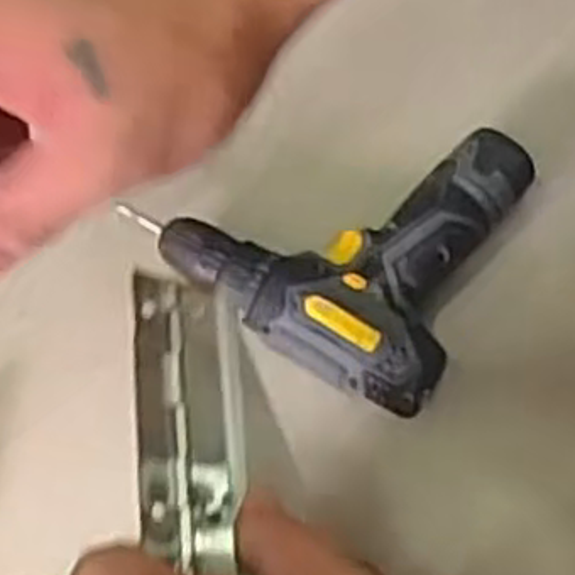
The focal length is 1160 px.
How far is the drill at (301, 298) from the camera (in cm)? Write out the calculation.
Opposite edges: (118, 206), (521, 204)
Physical size ≈ 25.5 cm
Size in pixels = √((521 - 118)² + (206 - 204)²) = 403 px
Distance from the camera = focal length × physical size / size in pixels = 1160 × 25.5 / 403 = 73.4 cm
